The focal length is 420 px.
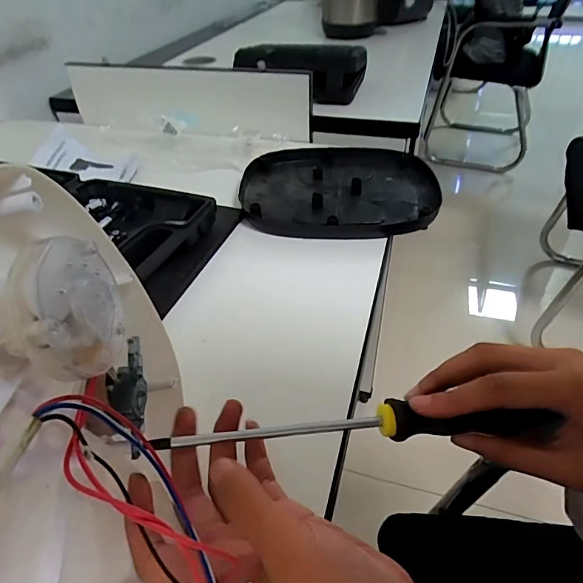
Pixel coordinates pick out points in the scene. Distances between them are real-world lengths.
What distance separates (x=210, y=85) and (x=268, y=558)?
0.641 metres

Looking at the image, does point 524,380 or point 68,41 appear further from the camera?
point 68,41

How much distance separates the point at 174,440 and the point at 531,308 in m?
1.629

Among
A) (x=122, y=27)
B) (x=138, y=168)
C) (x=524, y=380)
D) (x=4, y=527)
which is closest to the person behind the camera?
(x=4, y=527)

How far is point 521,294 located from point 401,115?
32.60 inches

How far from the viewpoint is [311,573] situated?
0.525 feet

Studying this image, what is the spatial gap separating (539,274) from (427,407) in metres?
1.556

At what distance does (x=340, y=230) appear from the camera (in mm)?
425

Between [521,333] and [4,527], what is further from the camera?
[521,333]

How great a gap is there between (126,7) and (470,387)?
3.377 feet

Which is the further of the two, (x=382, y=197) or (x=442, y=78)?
(x=442, y=78)

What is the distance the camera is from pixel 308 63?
2.344 feet

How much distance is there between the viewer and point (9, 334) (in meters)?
0.131

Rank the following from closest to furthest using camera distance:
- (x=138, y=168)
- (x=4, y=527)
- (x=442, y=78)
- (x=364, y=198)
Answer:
1. (x=4, y=527)
2. (x=364, y=198)
3. (x=138, y=168)
4. (x=442, y=78)

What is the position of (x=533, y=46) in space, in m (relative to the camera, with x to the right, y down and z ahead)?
(1.145, -1.156, 2.006)

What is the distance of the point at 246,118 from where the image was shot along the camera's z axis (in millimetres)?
674

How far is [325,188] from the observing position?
503mm

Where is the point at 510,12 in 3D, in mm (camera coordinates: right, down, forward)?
(941, -1199, 1827)

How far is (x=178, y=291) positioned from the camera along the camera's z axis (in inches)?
14.71

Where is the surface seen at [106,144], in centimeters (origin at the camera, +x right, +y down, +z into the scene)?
(-28.4, -22.6, 65.2)

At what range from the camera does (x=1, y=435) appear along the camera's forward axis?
0.152m

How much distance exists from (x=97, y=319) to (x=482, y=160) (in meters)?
2.568

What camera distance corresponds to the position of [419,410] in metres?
0.220
